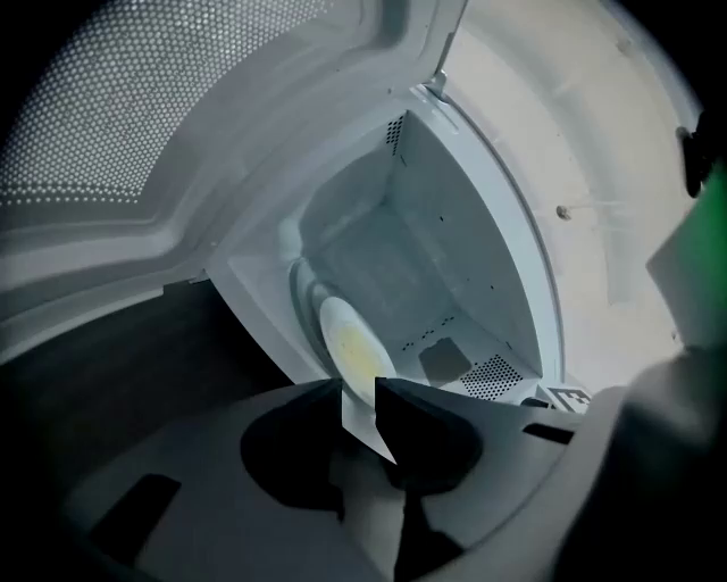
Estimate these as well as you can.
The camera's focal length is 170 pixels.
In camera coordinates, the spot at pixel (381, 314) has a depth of 37.3 cm.
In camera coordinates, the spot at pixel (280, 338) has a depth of 14.4 cm.
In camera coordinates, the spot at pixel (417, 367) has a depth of 30.2 cm.
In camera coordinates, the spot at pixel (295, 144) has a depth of 8.5 cm.
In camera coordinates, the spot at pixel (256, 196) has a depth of 10.3 cm.
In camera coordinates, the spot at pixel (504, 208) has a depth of 9.7 cm.
